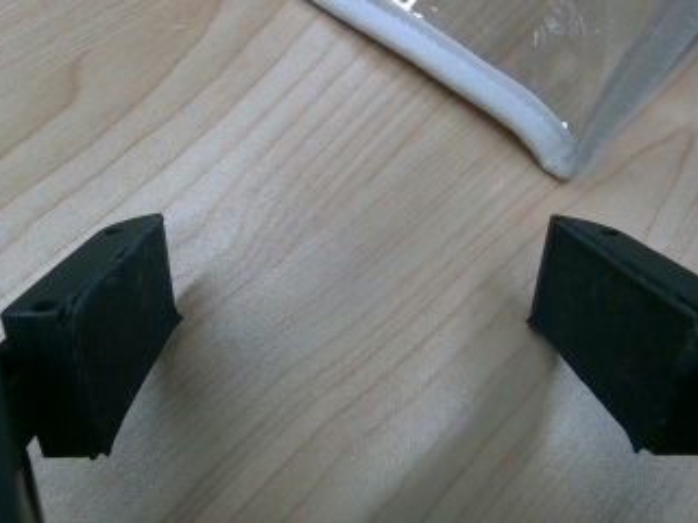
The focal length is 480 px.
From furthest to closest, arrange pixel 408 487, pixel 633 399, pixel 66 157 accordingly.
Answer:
pixel 66 157, pixel 408 487, pixel 633 399

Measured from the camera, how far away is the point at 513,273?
116 mm

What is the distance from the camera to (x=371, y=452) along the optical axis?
99 mm

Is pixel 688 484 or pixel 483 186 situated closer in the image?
pixel 688 484

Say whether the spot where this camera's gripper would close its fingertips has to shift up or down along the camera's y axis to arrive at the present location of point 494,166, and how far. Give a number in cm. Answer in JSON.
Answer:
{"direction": "up", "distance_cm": 2.1}

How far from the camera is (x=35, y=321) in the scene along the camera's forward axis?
0.061 meters

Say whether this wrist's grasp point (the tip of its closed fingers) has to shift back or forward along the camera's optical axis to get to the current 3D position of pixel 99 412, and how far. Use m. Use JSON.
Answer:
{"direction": "back", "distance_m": 0.038}

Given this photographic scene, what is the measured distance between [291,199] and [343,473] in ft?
0.214

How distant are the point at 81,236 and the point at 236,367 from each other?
51 millimetres

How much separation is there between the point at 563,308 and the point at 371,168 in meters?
0.059

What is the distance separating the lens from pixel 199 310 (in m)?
0.108

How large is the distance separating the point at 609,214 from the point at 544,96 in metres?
0.039

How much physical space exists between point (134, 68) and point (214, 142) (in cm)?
3.6

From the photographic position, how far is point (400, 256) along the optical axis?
116 mm

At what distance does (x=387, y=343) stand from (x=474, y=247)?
0.108 ft

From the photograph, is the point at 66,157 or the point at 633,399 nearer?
the point at 633,399

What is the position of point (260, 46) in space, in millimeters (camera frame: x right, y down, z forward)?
(-26, -64, 139)

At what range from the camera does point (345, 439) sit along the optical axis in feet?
0.326

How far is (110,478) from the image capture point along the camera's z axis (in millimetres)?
93

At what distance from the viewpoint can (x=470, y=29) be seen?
0.481ft

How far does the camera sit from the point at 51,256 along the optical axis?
110 millimetres

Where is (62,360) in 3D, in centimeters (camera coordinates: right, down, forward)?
(-4.0, 1.4, 6.3)

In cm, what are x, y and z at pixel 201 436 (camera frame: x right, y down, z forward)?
(-3.1, 3.7, 9.8)

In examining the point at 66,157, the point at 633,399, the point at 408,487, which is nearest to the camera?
the point at 633,399

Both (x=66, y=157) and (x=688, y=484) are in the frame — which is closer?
(x=688, y=484)

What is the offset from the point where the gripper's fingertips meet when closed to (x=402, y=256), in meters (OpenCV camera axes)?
(0.014, 0.003, 0.008)

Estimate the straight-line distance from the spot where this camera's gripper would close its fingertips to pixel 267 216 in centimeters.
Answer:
2.3
